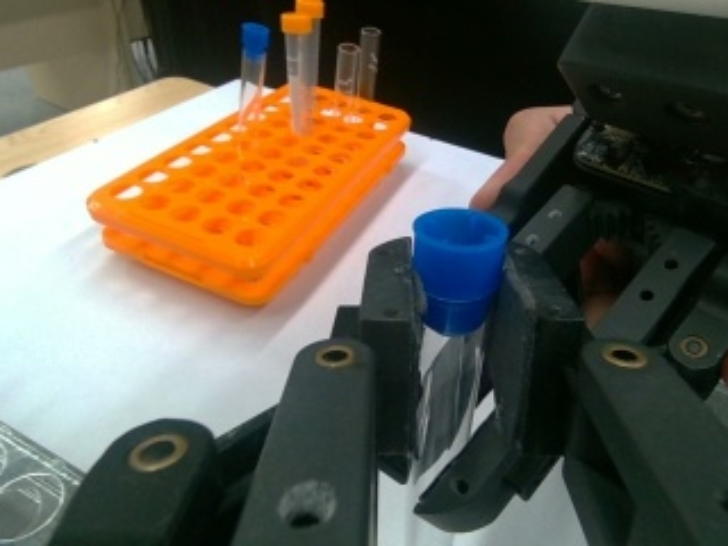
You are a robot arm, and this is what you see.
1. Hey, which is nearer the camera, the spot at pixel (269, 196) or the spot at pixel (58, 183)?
the spot at pixel (269, 196)
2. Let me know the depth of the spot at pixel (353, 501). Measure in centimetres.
4.8 cm
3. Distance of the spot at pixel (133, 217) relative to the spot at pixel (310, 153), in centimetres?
13.7 cm
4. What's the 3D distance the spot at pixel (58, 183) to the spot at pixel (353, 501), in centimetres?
43.3 cm
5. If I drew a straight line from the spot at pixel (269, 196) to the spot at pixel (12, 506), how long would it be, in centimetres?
21.4 cm
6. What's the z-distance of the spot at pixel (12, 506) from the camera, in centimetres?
14.6 cm
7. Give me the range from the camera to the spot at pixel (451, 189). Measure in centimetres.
43.3 cm
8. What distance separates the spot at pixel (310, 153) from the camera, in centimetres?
37.7 cm
